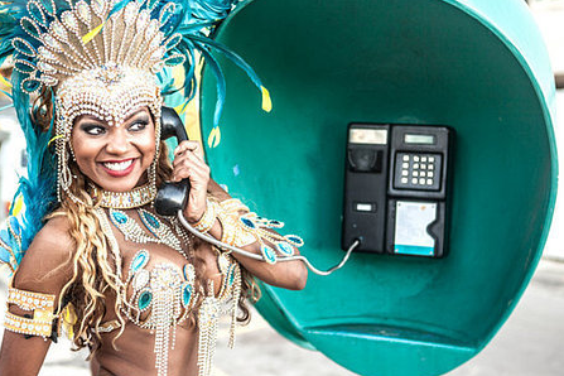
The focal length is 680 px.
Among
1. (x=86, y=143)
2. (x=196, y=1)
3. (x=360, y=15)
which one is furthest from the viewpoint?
(x=360, y=15)

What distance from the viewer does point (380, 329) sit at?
2261mm

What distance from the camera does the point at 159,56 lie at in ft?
4.78

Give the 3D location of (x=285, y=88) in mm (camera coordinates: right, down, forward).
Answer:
(13, -336, 2313)

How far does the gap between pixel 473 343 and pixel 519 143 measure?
63 cm

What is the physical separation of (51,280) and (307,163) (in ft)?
4.02

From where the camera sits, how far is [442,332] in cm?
229

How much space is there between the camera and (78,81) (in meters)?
1.39

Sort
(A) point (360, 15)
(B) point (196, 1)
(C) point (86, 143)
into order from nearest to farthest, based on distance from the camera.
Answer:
(C) point (86, 143), (B) point (196, 1), (A) point (360, 15)

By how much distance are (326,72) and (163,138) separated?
86 centimetres

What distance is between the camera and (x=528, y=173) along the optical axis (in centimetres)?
213

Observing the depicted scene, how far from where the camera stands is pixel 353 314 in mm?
2427

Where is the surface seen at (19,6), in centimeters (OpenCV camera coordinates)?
(-55, -38, 143)

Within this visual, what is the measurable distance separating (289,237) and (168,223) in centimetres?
33

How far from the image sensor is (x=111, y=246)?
143 cm

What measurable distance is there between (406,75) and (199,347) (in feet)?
3.77

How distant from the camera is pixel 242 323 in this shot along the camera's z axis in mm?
1785

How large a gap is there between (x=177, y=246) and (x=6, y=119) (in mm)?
10873

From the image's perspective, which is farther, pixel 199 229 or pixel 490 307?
pixel 490 307

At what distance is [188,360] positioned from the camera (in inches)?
60.5

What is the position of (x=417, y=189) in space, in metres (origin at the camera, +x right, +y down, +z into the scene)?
(0.43, 0.01, 2.21)

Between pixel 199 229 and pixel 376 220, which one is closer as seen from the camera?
pixel 199 229
